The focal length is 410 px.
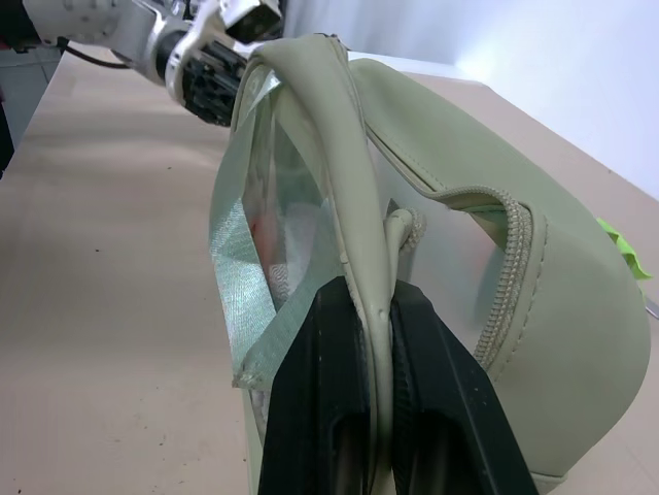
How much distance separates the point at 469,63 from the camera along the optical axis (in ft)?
2.757

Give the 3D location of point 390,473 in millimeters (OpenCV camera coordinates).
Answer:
(11, 37, 67)

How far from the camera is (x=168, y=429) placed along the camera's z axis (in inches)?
7.86

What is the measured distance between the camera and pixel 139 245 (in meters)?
0.287

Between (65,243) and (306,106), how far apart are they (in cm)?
23.3

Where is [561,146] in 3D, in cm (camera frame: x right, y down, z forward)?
(38.0, -16.2, 64.5)

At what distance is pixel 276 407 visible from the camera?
0.060m

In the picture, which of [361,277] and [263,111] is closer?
[361,277]

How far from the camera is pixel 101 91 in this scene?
456 millimetres

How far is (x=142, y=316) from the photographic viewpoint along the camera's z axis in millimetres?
245

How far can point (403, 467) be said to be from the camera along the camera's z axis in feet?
0.207

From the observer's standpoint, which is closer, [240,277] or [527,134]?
[240,277]

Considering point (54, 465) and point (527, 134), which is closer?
point (54, 465)

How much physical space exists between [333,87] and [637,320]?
0.100 m

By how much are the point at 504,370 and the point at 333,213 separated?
49 mm

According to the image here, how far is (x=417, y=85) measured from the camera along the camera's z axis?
150 mm

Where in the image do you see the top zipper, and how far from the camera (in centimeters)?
(510, 258), 8.5 centimeters

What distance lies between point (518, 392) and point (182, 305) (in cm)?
21.3
